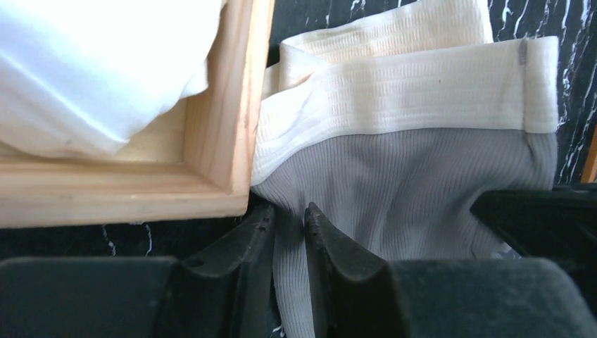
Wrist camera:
The white cloth @ 102,60, left of the hand or right of it?
[A] right
[B] left
B
What is the lateral distance, with direction, from the gripper tips to the ribbed cloth @ 394,184?
[A] 5 cm left
[B] 5 cm right
B
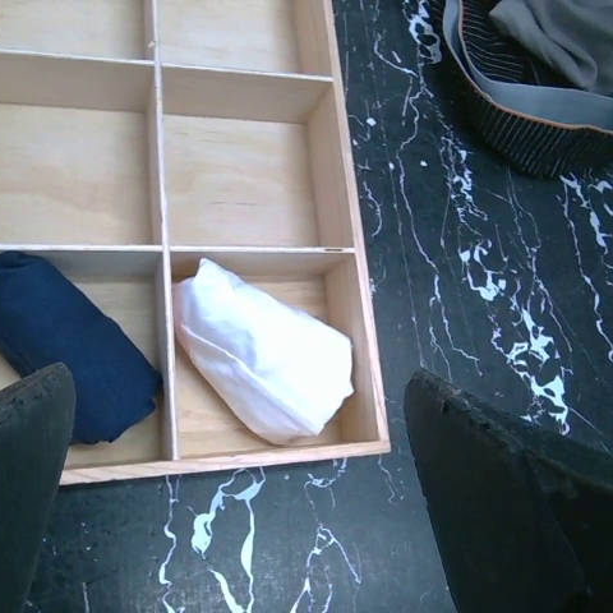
The white cloth @ 270,356, left of the hand or right of it?
[A] right
[B] left
A
